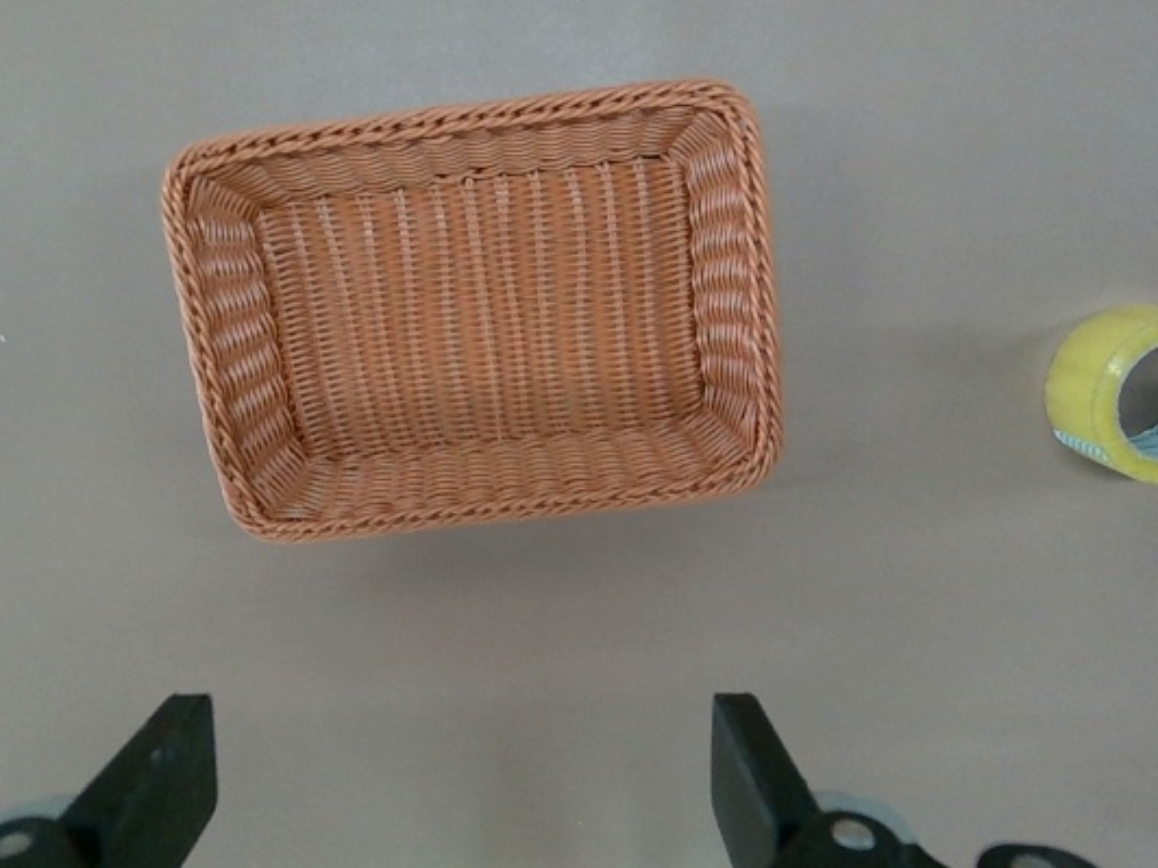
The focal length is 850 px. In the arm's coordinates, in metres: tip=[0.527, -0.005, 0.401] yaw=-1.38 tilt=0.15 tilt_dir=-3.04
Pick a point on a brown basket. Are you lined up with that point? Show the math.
Brown basket: pixel (495, 310)
Going straight down, the gripper lands at: (509, 347)
Gap right in the image ≈ -0.010 m
Gap up in the image ≈ 0.024 m
Image right, in the arm's axes = (cos(yaw), sin(yaw)) = (cos(-1.38), sin(-1.38)) = (0.190, -0.982)
Image up, in the arm's axes = (-sin(yaw), cos(yaw)) = (0.982, 0.190)
Move = gap right · image right + gap up · image up = -0.010 · (0.190, -0.982) + 0.024 · (0.982, 0.190) = (0.022, 0.014) m
Goal = tip + move = (0.527, -0.005) + (0.022, 0.014) = (0.549, 0.009) m
Distance to move = √(0.022² + 0.014²) = 0.026 m
Lined up (within 0.02 m)? 0.026 ≥ 0.02, so no
